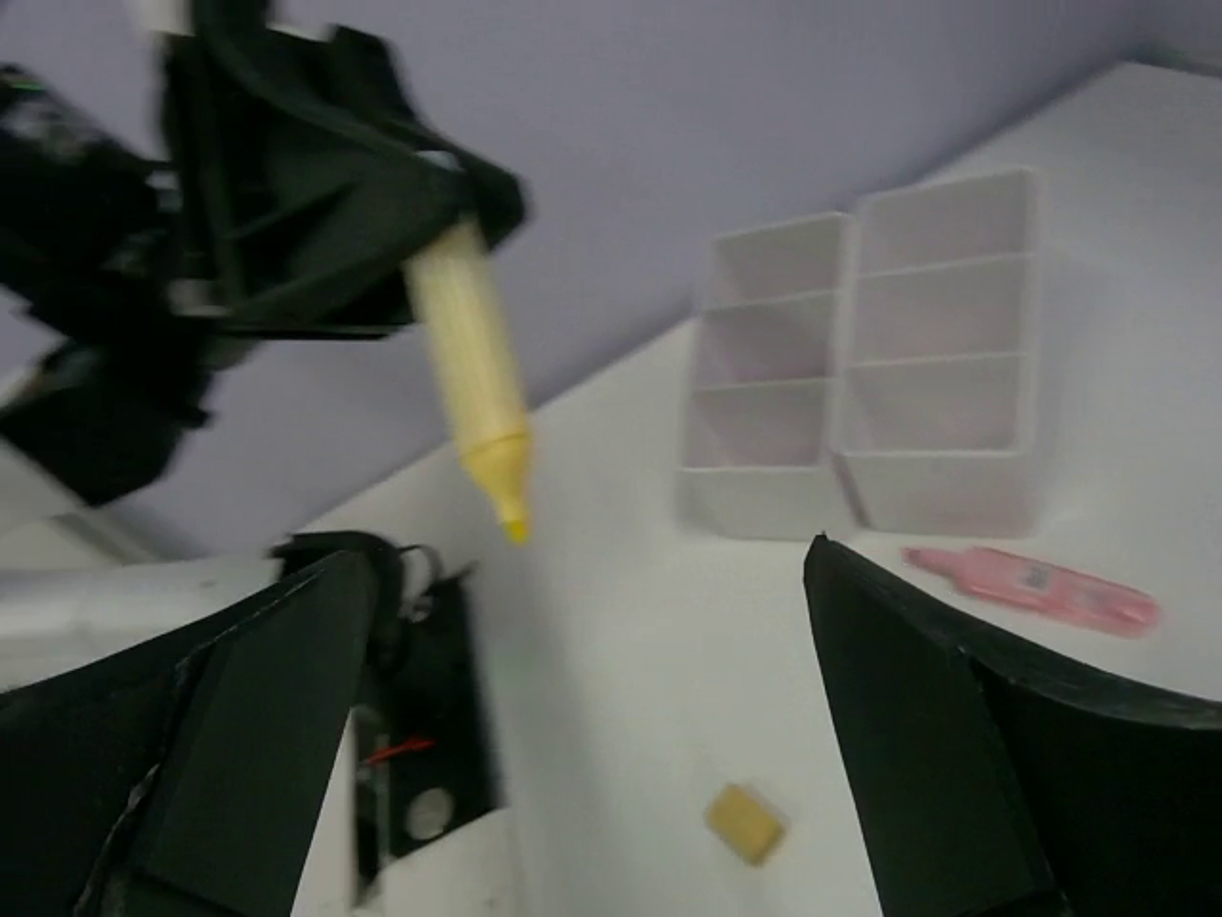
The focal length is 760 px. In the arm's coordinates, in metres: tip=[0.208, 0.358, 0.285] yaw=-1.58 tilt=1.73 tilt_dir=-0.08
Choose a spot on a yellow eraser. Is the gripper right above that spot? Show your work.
Yellow eraser: at (739, 820)
Where the gripper would land: below the image
Error right in the image ≈ -0.048 m
Error up in the image ≈ 0.065 m
Image right, in the arm's axes = (cos(yaw), sin(yaw)) = (cos(-1.58), sin(-1.58)) = (-0.009, -1.000)
Image up, in the arm's axes = (-sin(yaw), cos(yaw)) = (1.000, -0.009)
Move = error right · image right + error up · image up = -0.048 · (-0.009, -1.000) + 0.065 · (1.000, -0.009) = (0.065, 0.047) m
Target = tip + move = (0.208, 0.358) + (0.065, 0.047) = (0.273, 0.405) m
Length of the move = √(0.065² + 0.047²) = 0.080 m
Lined up (within 0.02 m)? 0.080 ≥ 0.02, so no
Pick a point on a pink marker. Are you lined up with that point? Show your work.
Pink marker: at (990, 574)
Where the gripper would land: below the image
Error right in the image ≈ 0.104 m
Error up in the image ≈ 0.155 m
Image right, in the arm's axes = (cos(yaw), sin(yaw)) = (cos(-1.58), sin(-1.58)) = (-0.009, -1.000)
Image up, in the arm's axes = (-sin(yaw), cos(yaw)) = (1.000, -0.009)
Move = error right · image right + error up · image up = 0.104 · (-0.009, -1.000) + 0.155 · (1.000, -0.009) = (0.154, -0.105) m
Target = tip + move = (0.208, 0.358) + (0.154, -0.105) = (0.362, 0.253) m
Length of the move = √(0.154² + (-0.105)²) = 0.186 m
Lined up (within 0.02 m)? 0.186 ≥ 0.02, so no
